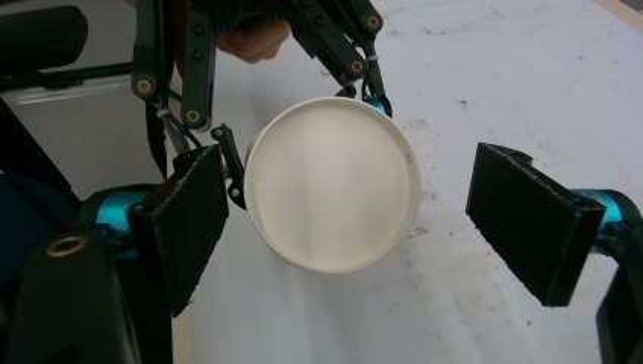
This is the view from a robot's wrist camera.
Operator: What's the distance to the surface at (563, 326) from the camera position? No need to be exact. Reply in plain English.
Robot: The distance from the camera to the surface at (563, 326) is 20 centimetres.
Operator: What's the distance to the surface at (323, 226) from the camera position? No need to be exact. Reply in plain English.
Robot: The distance from the camera to the surface at (323, 226) is 13 centimetres.
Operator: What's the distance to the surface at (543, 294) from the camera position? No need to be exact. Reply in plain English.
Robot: The distance from the camera to the surface at (543, 294) is 8 centimetres.
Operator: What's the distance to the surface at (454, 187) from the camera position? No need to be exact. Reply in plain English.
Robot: The distance from the camera to the surface at (454, 187) is 26 centimetres.
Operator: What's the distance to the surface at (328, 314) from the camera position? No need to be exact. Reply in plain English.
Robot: The distance from the camera to the surface at (328, 314) is 20 centimetres.
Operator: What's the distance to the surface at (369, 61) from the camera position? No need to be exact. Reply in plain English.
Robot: The distance from the camera to the surface at (369, 61) is 15 centimetres.
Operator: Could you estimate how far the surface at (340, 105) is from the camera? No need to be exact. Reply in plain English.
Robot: The camera is separated from the surface at (340, 105) by 13 centimetres.
